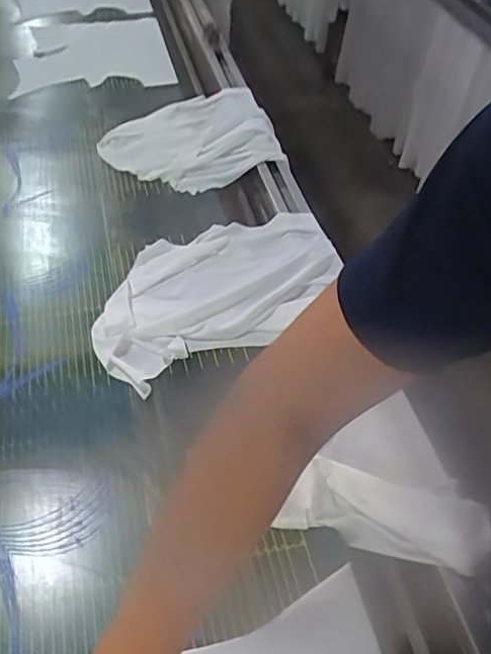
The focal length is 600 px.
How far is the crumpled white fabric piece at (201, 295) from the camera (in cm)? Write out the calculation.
Endpoints: (92, 346), (329, 240)
Physical size ≈ 36.2 cm
Size in the image = √((329 − 92)² + (346 − 240)²) = 260 px
Distance = focal length × physical size / size in the image = 600 × 36.2 / 260 = 83.5 cm
